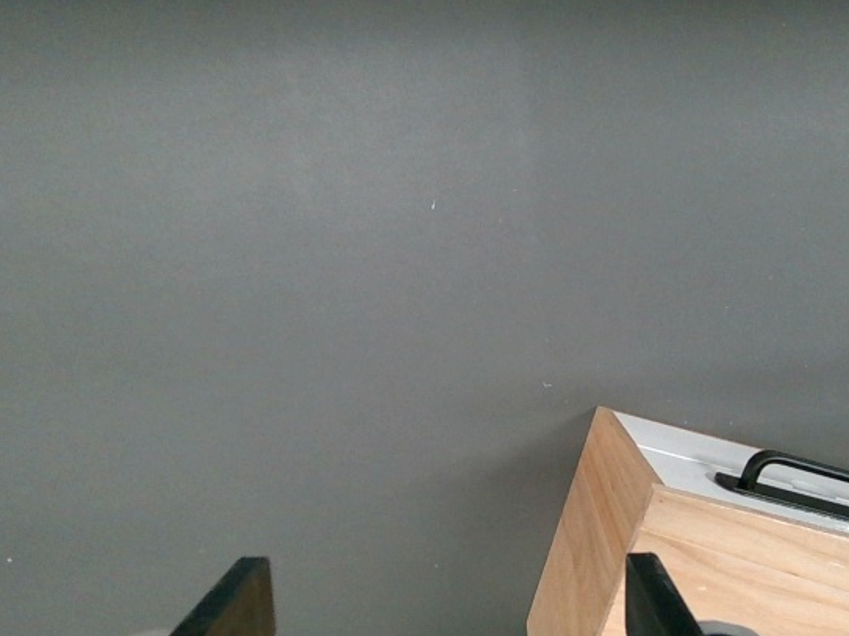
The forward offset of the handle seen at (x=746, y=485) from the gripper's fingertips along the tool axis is 11 in.
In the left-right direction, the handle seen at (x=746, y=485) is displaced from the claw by 8 in to the right.
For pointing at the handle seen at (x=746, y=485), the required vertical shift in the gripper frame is down.
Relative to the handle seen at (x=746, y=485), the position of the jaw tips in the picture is lower.
